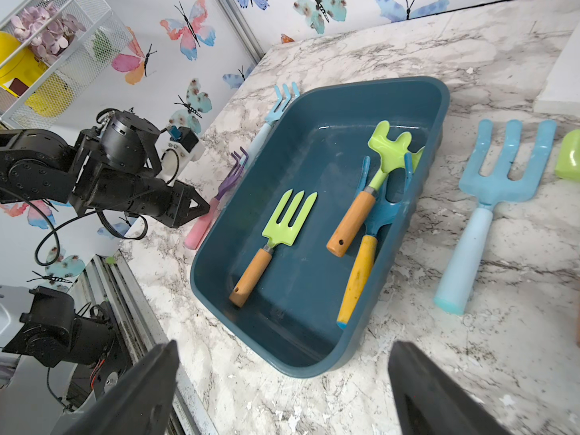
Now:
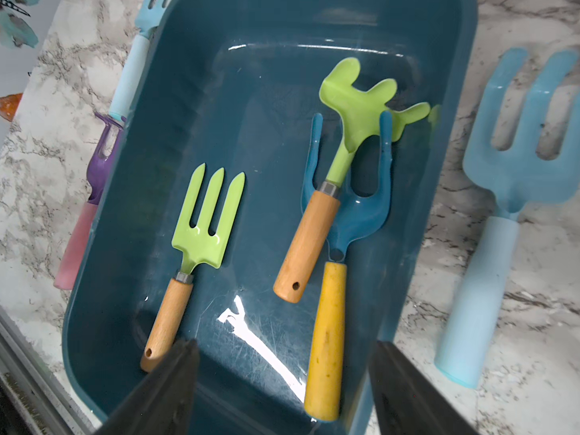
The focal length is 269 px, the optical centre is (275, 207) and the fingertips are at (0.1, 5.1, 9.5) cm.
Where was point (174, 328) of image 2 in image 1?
[256, 278]
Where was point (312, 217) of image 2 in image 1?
[356, 204]
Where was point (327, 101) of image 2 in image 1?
[372, 147]
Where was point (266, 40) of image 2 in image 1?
[341, 124]
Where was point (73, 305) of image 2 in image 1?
[198, 255]
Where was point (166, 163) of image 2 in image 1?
[269, 186]
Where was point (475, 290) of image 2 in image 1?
[460, 249]
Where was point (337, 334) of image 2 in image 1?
[364, 275]
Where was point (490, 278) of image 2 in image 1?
[469, 241]
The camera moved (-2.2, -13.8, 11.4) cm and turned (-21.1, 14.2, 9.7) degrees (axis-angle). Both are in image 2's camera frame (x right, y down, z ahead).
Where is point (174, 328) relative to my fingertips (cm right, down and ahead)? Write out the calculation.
Match in image 1: (256, 278)
Lens distortion: small
With the camera's turn undone = (256, 278) rotated by (21.1, -14.2, -9.7) degrees = (192, 186)
Disparity in y = 186 − 328 = -142 px
Pixels from centre = 186 − 207 = -21 px
Depth = (focal length × move down − pixels from centre × move ahead) / disparity = (269 × (-13.8) − (-21) × 11.4) / (-142) = (-3712.2 − (-239.4)) / (-142) = -3472.8 / (-142) = 24.5 cm
Right of the camera ≈ -9.2 cm
Down from the camera ≈ 10.3 cm
Offset = (right, down, depth) − fingertips = (-9.2, 10.3, 24.5) − (0.1, 5.1, 9.5) = (-9.3, 5.2, 15.0) cm
Between the fingers? no
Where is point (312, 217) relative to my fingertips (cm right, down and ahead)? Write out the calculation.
Match in image 1: (356, 204)
Lens distortion: small
With the camera's turn undone = (356, 204) rotated by (21.1, -14.2, -9.7) degrees = (280, 93)
Disparity in y = 93 − 217 = -124 px
Pixels from centre = 93 − 207 = -114 px
Depth = (focal length × move down − pixels from centre × move ahead) / disparity = (269 × (-13.8) − (-114) × 11.4) / (-124) = (-3712.2 − (-1299.6)) / (-124) = -2412.6 / (-124) = 19.5 cm
Right of the camera = (x − centre x) × depth / focal length = (312 − 275) × 19.5 / 269 = 2.7 cm
Down from the camera = (y − centre y) × depth / focal length = (217 − 207) × 19.5 / 269 = 0.7 cm
Offset = (right, down, depth) − fingertips = (2.7, 0.7, 19.5) − (0.1, 5.1, 9.5) = (2.6, -4.4, 10.0) cm
Between the fingers? no
